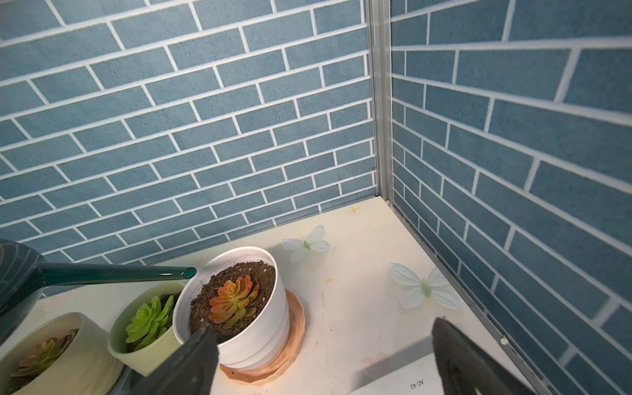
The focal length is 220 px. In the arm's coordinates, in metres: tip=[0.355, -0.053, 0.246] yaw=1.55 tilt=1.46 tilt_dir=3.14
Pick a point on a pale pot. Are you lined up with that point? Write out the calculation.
Pale pot: at (146, 357)
Going straight down, the gripper lands: below the picture
Offset right in the picture ≈ -0.252 m
Offset up in the picture ≈ 0.079 m
Picture right, in the arm's axes = (cos(yaw), sin(yaw)) = (cos(1.55), sin(1.55)) = (0.021, 1.000)
Picture up, in the arm's axes = (-sin(yaw), cos(yaw)) = (-1.000, 0.021)
Move = offset right × picture right + offset up × picture up = -0.252 × (0.021, 1.000) + 0.079 × (-1.000, 0.021) = (-0.084, -0.250) m
Target = tip + move = (0.355, -0.053) + (-0.084, -0.250) = (0.271, -0.303) m
Distance to move = √((-0.084)² + (-0.250)²) = 0.264 m
Lined up (within 0.02 m)? 0.264 ≥ 0.02, so no
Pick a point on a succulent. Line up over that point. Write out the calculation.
Succulent: at (232, 299)
Going straight down, the gripper lands: below the picture
Offset right in the picture ≈ -0.139 m
Offset up in the picture ≈ 0.120 m
Picture right, in the arm's axes = (cos(yaw), sin(yaw)) = (cos(1.55), sin(1.55)) = (0.021, 1.000)
Picture up, in the arm's axes = (-sin(yaw), cos(yaw)) = (-1.000, 0.021)
Move = offset right × picture right + offset up × picture up = -0.139 × (0.021, 1.000) + 0.120 × (-1.000, 0.021) = (-0.123, -0.136) m
Target = tip + move = (0.355, -0.053) + (-0.123, -0.136) = (0.232, -0.189) m
Distance to move = √((-0.123)² + (-0.136)²) = 0.183 m
Already lined up (within 0.02 m)? 0.183 ≥ 0.02, so no
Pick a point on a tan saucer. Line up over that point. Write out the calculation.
Tan saucer: at (294, 341)
Going straight down, the gripper lands: below the picture
Offset right in the picture ≈ -0.087 m
Offset up in the picture ≈ 0.118 m
Picture right, in the arm's axes = (cos(yaw), sin(yaw)) = (cos(1.55), sin(1.55)) = (0.021, 1.000)
Picture up, in the arm's axes = (-sin(yaw), cos(yaw)) = (-1.000, 0.021)
Move = offset right × picture right + offset up × picture up = -0.087 × (0.021, 1.000) + 0.118 × (-1.000, 0.021) = (-0.120, -0.085) m
Target = tip + move = (0.355, -0.053) + (-0.120, -0.085) = (0.235, -0.138) m
Distance to move = √((-0.120)² + (-0.085)²) = 0.147 m
Already lined up (within 0.02 m)? 0.147 ≥ 0.02, so no
